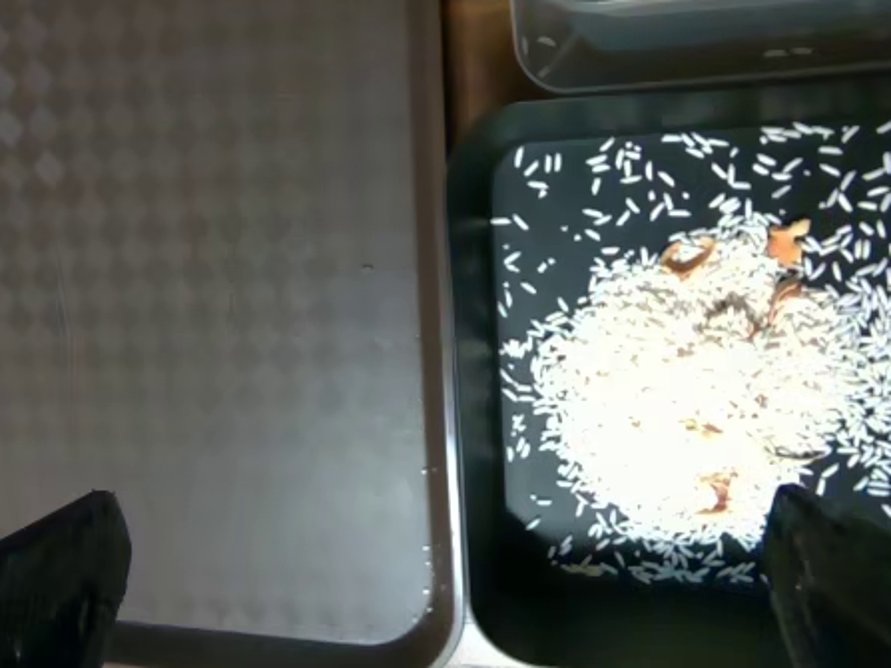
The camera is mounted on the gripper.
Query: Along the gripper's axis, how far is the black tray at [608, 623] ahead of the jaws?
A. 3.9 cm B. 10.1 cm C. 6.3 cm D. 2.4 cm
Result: B. 10.1 cm
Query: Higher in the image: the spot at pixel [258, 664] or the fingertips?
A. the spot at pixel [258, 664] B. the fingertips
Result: B. the fingertips
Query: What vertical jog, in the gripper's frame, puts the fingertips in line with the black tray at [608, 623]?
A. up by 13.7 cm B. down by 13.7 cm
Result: B. down by 13.7 cm
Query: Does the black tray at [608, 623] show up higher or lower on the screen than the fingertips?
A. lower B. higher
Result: A. lower
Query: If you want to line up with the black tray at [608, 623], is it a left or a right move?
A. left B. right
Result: B. right
